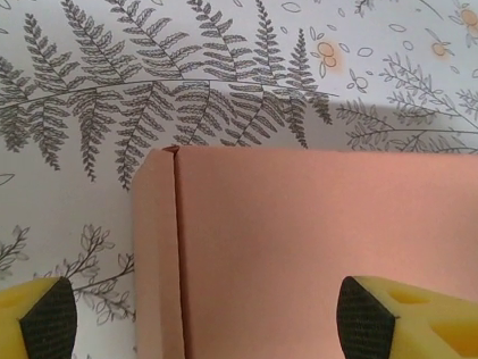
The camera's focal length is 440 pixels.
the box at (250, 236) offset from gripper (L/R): right 12 mm
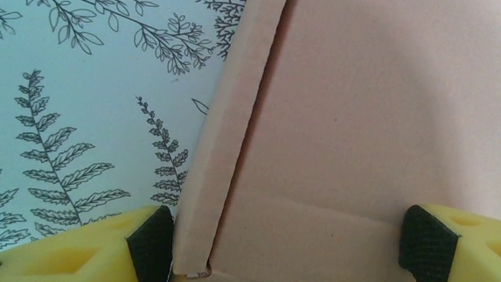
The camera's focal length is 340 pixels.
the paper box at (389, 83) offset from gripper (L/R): right 25 mm
